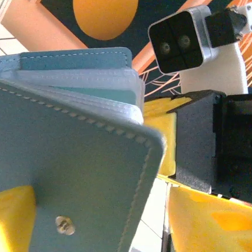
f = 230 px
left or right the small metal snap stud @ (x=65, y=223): left
